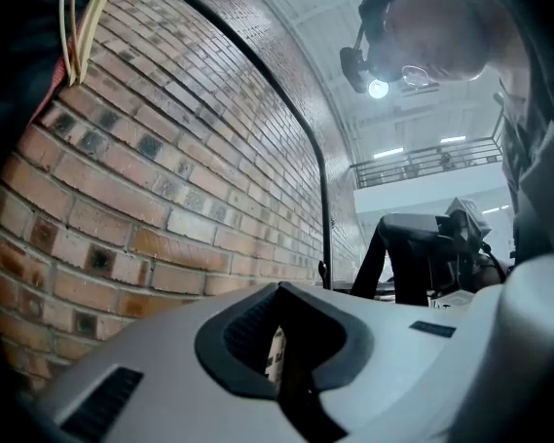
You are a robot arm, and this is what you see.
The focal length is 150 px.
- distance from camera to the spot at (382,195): 3513 millimetres
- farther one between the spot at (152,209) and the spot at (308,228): the spot at (308,228)
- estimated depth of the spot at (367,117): 3698 millimetres
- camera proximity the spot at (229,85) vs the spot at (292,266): the spot at (229,85)
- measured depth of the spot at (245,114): 488 millimetres
